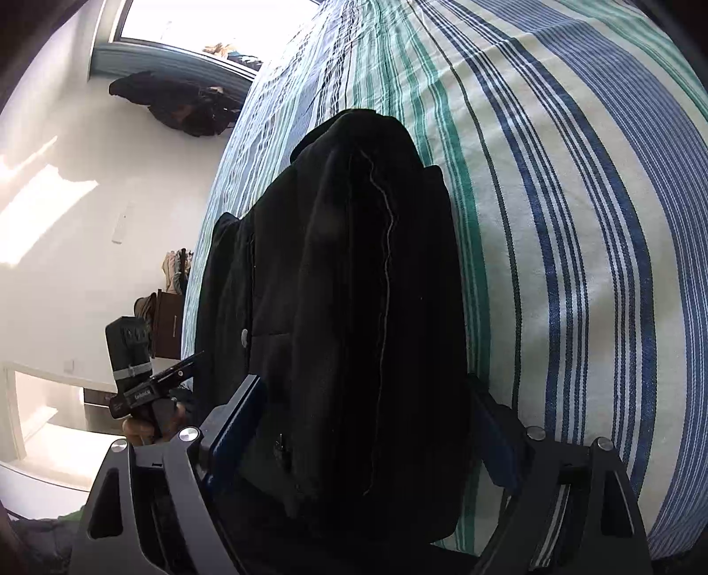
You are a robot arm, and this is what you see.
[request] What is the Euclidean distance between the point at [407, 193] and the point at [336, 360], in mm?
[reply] They're about 68 mm apart.
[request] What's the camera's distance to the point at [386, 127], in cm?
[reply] Maybe 10.1 cm.
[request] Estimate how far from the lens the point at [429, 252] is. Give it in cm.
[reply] The camera is 10.6 cm from the point at [429, 252].
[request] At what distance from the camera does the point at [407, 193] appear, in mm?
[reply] Around 100 mm.
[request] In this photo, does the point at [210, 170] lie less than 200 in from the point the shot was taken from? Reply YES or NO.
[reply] YES
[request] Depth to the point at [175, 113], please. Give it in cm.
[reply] 151.9 cm.
